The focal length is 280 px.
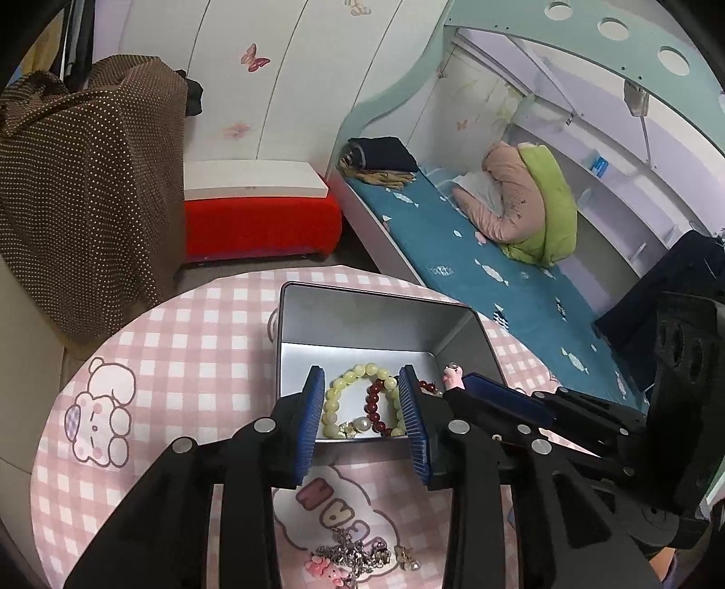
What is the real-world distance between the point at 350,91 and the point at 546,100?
1.389 metres

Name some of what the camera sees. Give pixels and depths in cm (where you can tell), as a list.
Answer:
- open silver tin [376,295]: 18.2 cm
- yellow-green bead bracelet [335,394]
- blue sheet [453,254]: 101.8 cm
- dark red bead bracelet [374,403]

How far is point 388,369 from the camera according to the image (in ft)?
0.744

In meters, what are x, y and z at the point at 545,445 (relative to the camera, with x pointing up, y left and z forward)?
(-0.042, -0.054, 0.062)

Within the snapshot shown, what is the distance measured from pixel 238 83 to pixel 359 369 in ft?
4.158

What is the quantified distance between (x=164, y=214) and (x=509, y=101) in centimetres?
203.6

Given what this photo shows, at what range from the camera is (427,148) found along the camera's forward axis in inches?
58.48

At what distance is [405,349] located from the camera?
0.792ft

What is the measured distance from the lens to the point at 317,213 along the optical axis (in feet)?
3.775

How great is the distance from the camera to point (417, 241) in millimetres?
991

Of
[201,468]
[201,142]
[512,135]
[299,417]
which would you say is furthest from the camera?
[512,135]

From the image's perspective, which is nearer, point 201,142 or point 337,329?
point 337,329

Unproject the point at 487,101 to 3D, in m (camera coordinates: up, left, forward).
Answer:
(1.278, -0.780, 1.306)

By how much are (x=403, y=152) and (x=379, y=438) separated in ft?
4.461

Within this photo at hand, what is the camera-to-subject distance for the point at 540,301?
1049mm

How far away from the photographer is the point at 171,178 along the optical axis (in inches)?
25.05

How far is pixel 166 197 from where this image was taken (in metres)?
0.618

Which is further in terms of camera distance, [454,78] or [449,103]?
[449,103]
